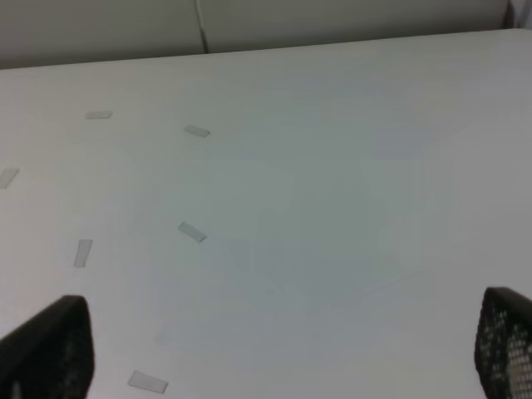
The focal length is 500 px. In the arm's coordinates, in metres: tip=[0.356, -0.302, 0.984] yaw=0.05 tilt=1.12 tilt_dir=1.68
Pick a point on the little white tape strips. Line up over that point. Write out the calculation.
Little white tape strips: pixel (192, 232)
Going straight down, the gripper lands: below the picture
Gap right in the picture ≈ -0.093 m
Gap up in the picture ≈ 0.217 m
Picture right, in the arm's axes = (cos(yaw), sin(yaw)) = (cos(0.05), sin(0.05)) = (0.999, 0.050)
Picture up, in the arm's axes = (-sin(yaw), cos(yaw)) = (-0.050, 0.999)
Move = gap right · picture right + gap up · picture up = -0.093 · (0.999, 0.050) + 0.217 · (-0.050, 0.999) = (-0.104, 0.212) m
Goal = tip + move = (0.356, -0.302) + (-0.104, 0.212) = (0.252, -0.090) m
Distance to move = √((-0.104)² + 0.212²) = 0.236 m
Lined up before the move (within 0.02 m)? 0.236 ≥ 0.02, so no
